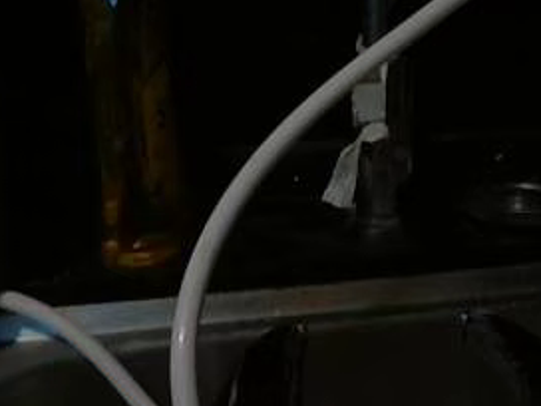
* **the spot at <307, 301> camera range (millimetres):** 486
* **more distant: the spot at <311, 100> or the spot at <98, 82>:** spot at <98, 82>
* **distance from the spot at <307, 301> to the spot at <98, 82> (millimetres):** 177
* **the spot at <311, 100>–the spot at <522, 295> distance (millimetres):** 204
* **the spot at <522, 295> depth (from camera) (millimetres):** 491
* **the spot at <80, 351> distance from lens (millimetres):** 451
